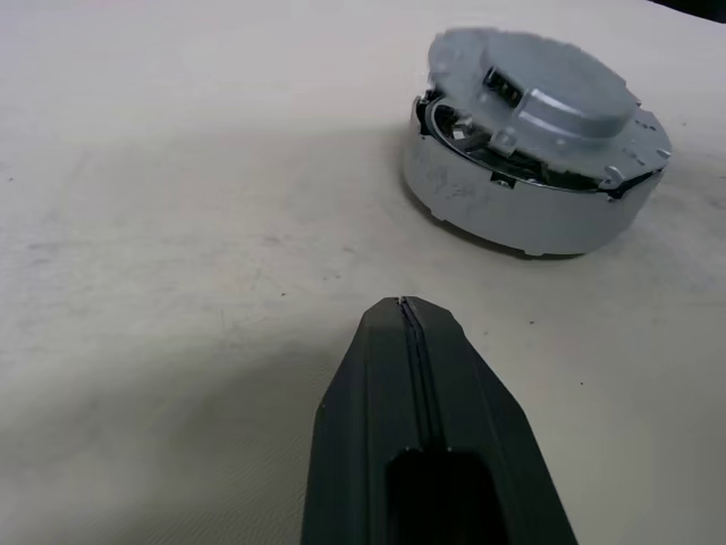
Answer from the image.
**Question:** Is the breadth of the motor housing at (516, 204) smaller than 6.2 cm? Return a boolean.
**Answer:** false

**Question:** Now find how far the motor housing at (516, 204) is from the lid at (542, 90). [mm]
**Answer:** about 35 mm

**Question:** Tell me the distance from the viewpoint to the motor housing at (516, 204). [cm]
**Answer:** about 14 cm

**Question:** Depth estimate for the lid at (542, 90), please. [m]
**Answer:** about 0.13 m

